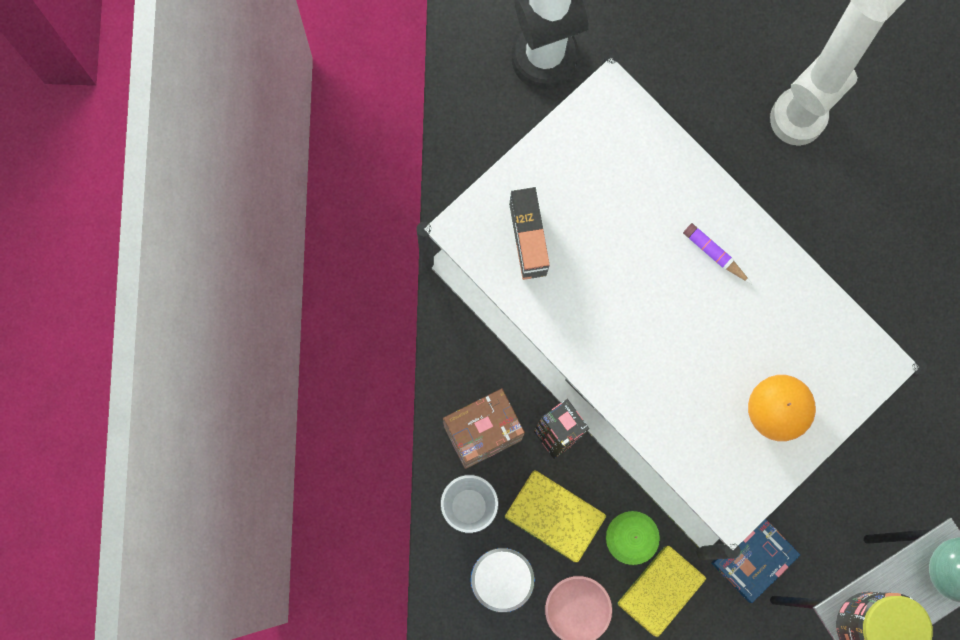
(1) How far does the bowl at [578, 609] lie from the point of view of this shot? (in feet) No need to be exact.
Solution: Maybe 6 feet.
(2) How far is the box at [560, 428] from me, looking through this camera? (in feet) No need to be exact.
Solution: Somewhere near 6 feet.
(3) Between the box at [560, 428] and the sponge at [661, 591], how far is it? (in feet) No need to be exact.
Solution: Best guess: 1 foot.
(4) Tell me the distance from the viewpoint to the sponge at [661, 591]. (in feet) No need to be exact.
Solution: I'd say 6 feet.
